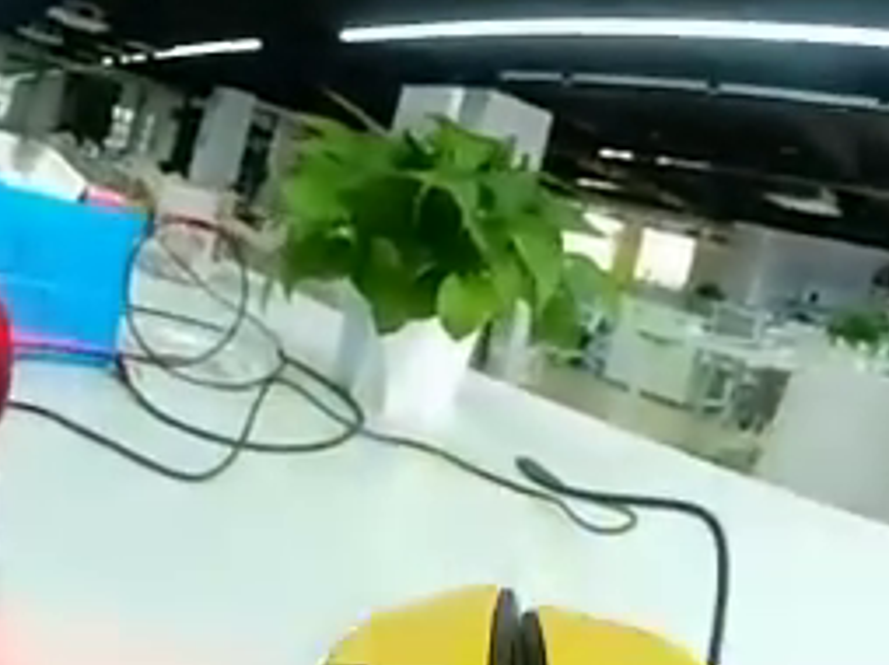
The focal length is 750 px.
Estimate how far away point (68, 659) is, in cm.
21.6
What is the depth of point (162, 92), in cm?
526.3
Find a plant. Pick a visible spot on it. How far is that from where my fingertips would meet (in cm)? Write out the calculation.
Where the fingertips would meet: at (616, 550), depth ≈ 12.8 cm
Plant: at (435, 222), depth ≈ 68.2 cm
Forward = object depth - fingertip depth = 68.2 - 12.8 = 55.4 cm
Right of the fingertips ≈ -12.1 cm
Down from the fingertips ≈ -7.8 cm
Straight-line distance = √(forward² + right² + down²) = √(55.4² + (-12.1)² + (-7.8)²) = 57.2 cm
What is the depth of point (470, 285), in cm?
67.7
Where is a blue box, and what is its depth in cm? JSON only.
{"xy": [57, 257], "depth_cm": 53.2}
